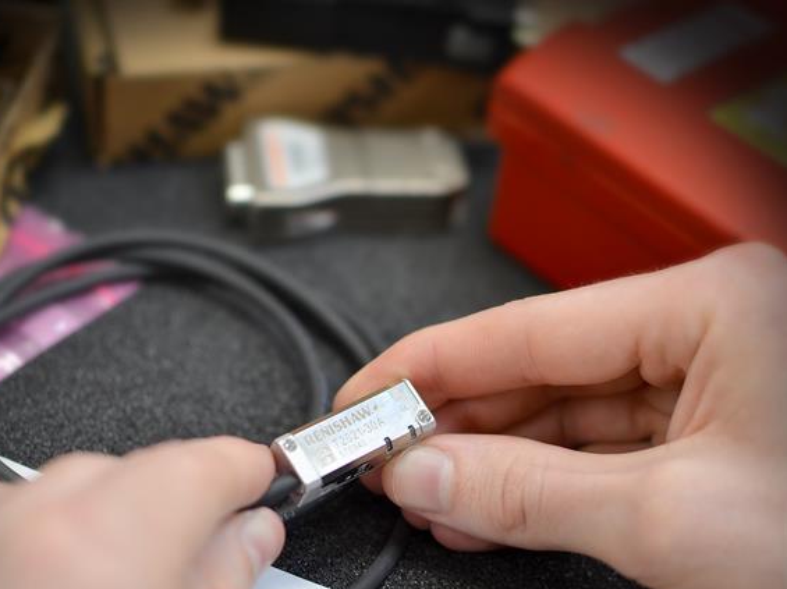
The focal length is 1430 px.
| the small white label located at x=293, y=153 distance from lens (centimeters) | 38 |
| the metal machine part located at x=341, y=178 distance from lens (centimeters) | 37 |
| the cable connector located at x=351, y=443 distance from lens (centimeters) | 28 |
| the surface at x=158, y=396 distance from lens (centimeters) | 33 |
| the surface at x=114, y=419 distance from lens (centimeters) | 32 |
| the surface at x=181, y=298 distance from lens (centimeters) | 36 |
